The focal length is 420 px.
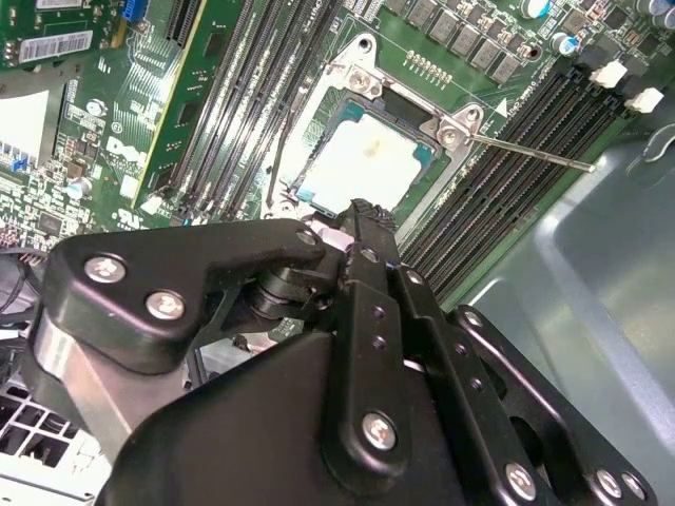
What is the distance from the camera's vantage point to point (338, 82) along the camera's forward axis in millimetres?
177

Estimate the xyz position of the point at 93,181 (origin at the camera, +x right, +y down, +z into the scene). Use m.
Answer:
(-0.123, -0.035, 0.211)

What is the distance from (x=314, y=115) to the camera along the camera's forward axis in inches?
7.31

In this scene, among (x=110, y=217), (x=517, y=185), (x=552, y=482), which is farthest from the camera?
(x=110, y=217)

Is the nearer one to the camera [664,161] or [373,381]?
[373,381]

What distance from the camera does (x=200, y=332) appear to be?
91 mm

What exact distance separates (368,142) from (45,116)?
0.479 ft

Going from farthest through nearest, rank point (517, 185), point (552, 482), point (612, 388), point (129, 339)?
point (517, 185) → point (612, 388) → point (552, 482) → point (129, 339)

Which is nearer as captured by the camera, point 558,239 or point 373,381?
point 373,381

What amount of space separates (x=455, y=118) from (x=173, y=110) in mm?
118

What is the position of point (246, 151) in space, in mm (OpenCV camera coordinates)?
(-42, -47, 197)

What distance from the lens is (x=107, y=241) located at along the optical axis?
73 mm

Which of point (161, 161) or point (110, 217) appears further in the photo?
point (110, 217)

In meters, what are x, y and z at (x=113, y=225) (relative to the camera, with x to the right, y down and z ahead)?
(-0.120, -0.014, 0.225)

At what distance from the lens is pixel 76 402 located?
0.067 metres

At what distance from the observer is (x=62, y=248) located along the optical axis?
0.067 m

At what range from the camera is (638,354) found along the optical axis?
14.2 centimetres

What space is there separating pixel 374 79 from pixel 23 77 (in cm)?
12.5

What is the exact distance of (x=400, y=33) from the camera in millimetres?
168

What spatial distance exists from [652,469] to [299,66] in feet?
0.612

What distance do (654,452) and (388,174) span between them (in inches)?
5.44

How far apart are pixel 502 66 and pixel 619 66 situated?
1.63 inches

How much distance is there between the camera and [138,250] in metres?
0.076
